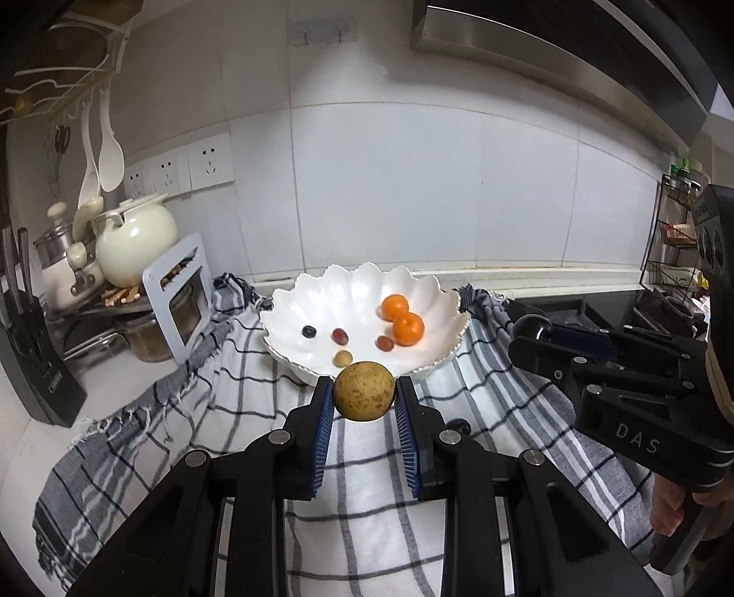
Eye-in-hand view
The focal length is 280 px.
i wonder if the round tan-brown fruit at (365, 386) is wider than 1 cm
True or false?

True

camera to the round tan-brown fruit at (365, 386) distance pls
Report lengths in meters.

It's roughly 0.108 m from the lens.

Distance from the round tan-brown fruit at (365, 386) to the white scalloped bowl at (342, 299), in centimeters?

Best guess: 37.8 cm.

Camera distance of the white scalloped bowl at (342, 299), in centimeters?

About 48.1 cm from the camera.

